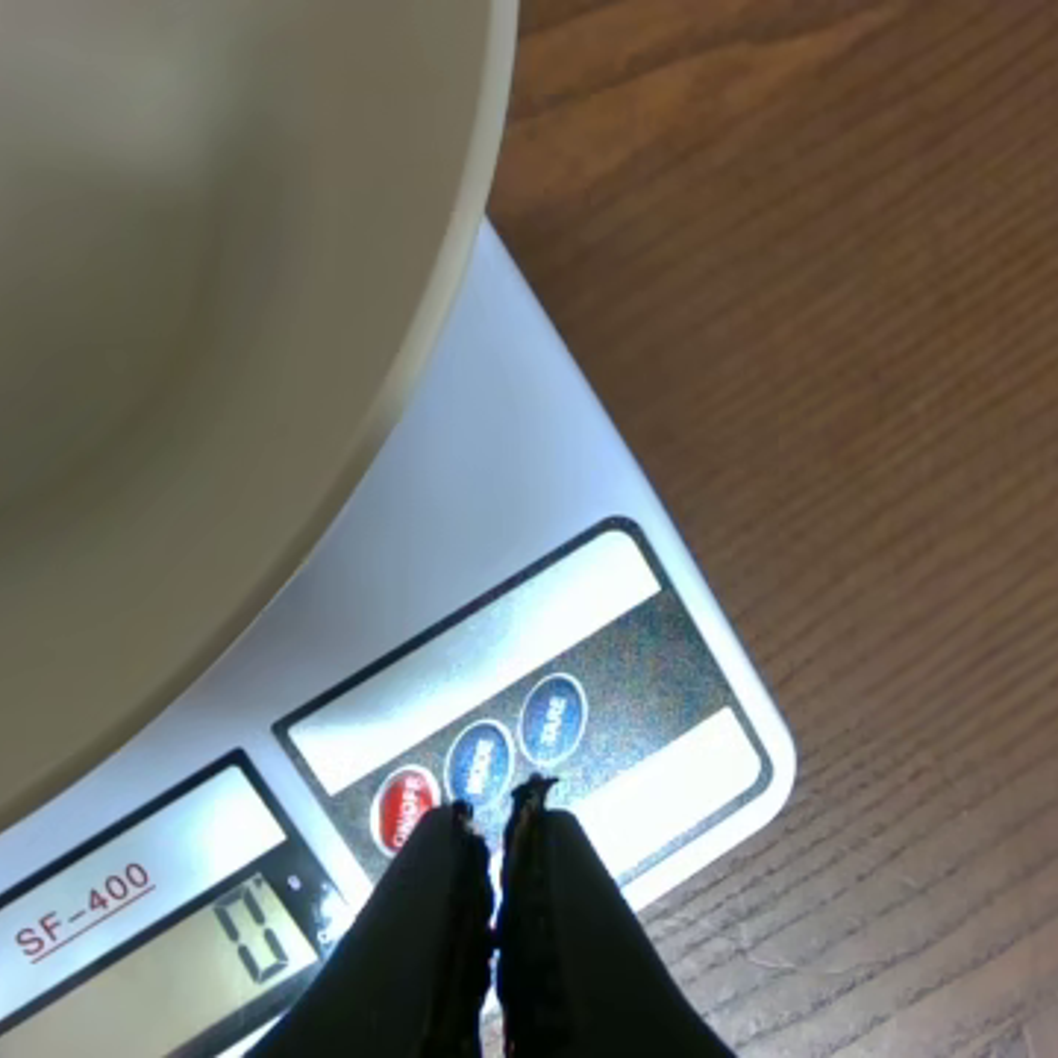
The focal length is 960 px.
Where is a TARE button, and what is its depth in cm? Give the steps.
Position in the image: (480, 759)
Edge pixels: (480, 721), (480, 806)
Span in the image = 806 - 721 = 85 px
True span ≈ 1.4 cm
Distance = focal length * true span / span in the image = 960 * 1.4 / 85 = 15.8 cm
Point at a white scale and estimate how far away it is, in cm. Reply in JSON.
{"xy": [492, 645], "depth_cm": 15.7}
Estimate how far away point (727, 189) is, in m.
0.185
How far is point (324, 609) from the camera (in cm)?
15.3
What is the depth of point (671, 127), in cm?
18.4
